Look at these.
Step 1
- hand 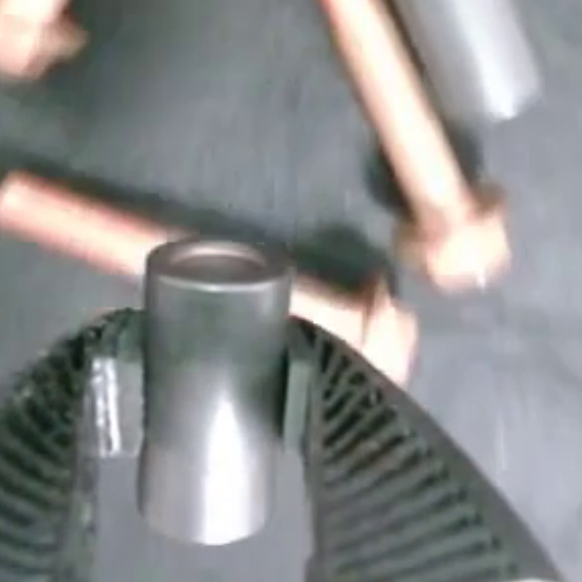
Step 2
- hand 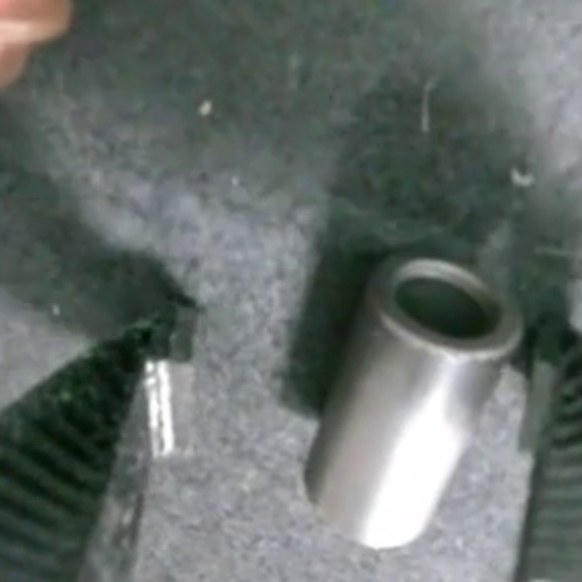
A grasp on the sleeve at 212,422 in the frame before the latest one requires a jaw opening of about 1.8 cm.
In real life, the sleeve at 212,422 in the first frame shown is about 4.0 cm long.
